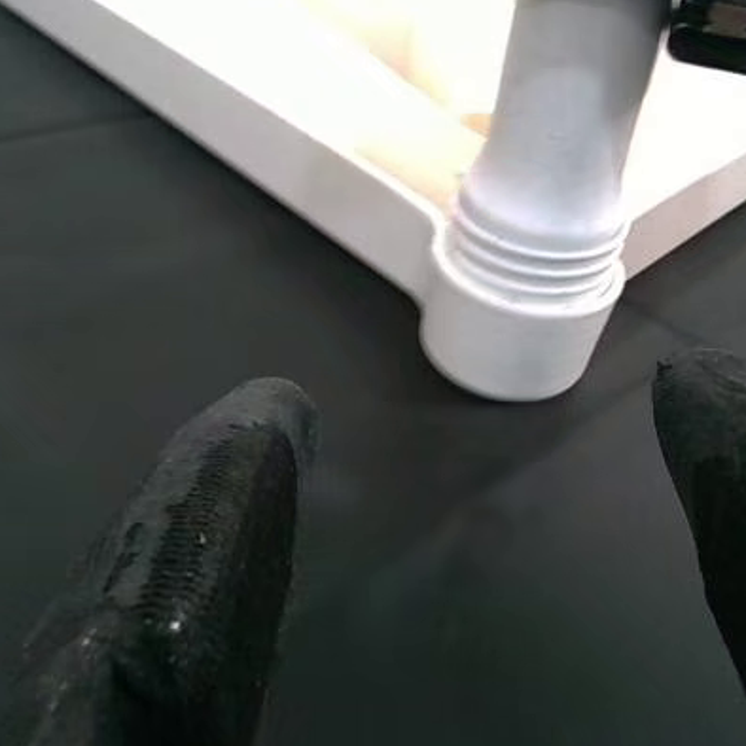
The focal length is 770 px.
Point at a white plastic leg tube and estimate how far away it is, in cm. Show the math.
Position in the image: (525, 290)
Edges: (467, 179), (624, 205)
Apparent size = sqrt((624 - 467)^2 + (205 - 179)^2) = 159 px
Real size: about 4.1 cm
Depth = focal length * real size / apparent size = 770 * 4.1 / 159 = 19.9 cm
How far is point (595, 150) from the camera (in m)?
0.181
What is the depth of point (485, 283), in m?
0.202
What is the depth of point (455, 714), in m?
0.154
